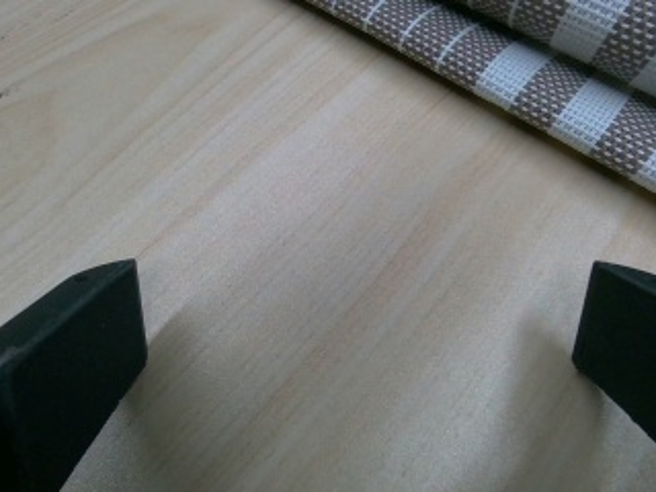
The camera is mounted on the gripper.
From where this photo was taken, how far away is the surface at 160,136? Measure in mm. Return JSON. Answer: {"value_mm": 124}
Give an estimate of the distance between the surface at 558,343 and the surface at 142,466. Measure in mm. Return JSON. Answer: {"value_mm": 92}
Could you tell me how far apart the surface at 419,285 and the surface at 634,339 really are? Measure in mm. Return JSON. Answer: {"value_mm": 44}
